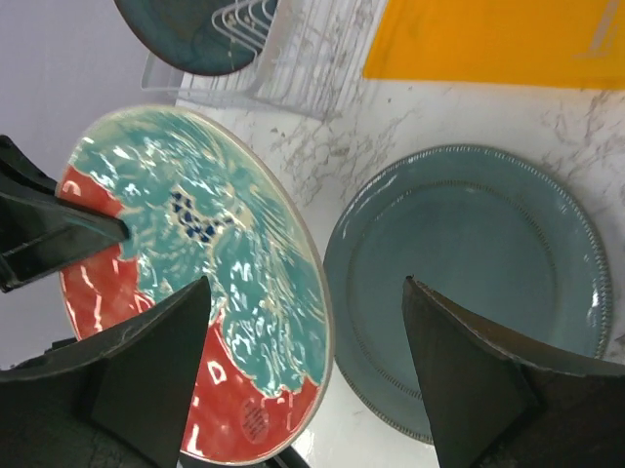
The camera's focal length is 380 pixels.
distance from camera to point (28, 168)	26.8 cm
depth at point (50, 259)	25.9 cm
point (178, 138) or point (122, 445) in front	Point (122, 445)
